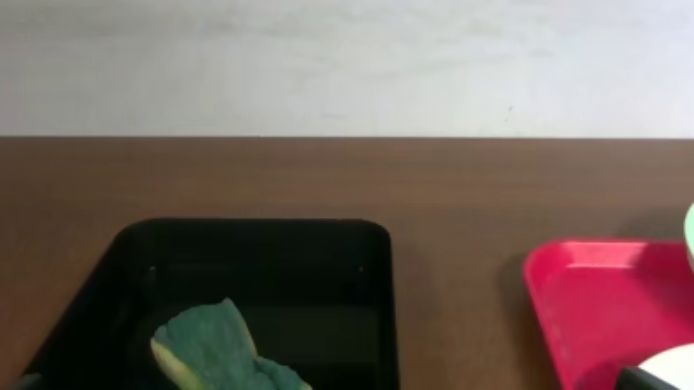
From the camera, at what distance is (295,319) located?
0.364 meters

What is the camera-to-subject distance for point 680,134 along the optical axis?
60.8 centimetres

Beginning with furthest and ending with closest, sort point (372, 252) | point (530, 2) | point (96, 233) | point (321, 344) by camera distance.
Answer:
1. point (530, 2)
2. point (96, 233)
3. point (372, 252)
4. point (321, 344)

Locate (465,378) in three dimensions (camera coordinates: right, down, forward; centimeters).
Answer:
(6.8, 10.5, 32.0)

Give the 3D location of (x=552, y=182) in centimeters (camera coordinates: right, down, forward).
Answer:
(19.0, -1.1, 52.4)

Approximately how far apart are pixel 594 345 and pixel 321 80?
1.234ft

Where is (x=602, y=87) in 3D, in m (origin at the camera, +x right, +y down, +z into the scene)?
(0.264, -0.111, 0.586)

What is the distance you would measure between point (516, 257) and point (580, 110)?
0.832ft

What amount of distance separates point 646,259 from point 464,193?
6.25 inches

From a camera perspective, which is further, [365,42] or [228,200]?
[365,42]

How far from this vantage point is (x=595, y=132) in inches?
24.03

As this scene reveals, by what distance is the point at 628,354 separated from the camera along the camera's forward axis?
0.333 m

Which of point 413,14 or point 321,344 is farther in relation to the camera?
point 413,14

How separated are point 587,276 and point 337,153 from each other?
0.281 metres

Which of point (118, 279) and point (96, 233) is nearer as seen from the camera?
point (118, 279)

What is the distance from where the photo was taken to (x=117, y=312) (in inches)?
14.19

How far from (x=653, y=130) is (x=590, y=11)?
0.503 ft

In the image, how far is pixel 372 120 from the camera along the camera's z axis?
24.22 inches

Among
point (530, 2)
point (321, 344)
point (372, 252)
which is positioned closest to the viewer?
point (321, 344)

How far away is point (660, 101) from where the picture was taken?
591mm

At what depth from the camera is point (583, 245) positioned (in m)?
0.409

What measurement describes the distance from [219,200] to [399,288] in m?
0.199

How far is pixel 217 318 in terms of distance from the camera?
31.6cm
